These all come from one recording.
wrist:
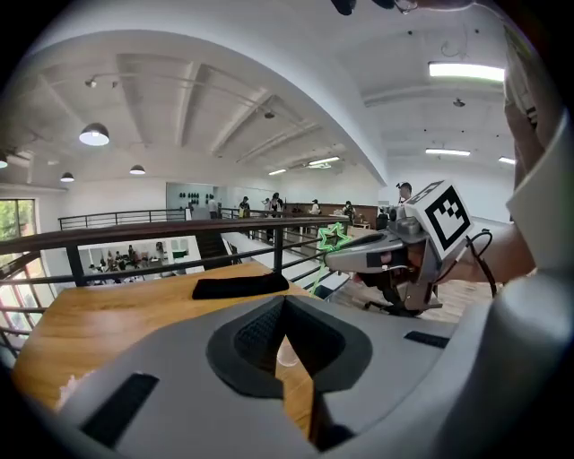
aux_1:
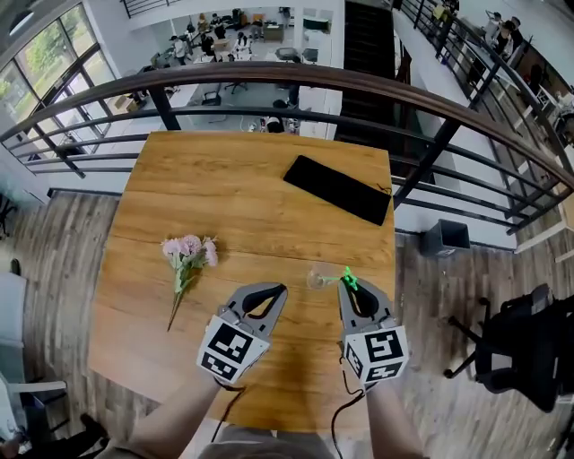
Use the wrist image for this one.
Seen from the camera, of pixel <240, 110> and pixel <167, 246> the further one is pixel <167, 246>.
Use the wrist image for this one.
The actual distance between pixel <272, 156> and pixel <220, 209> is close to 3.16 metres.
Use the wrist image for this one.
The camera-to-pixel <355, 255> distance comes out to 0.15 metres.
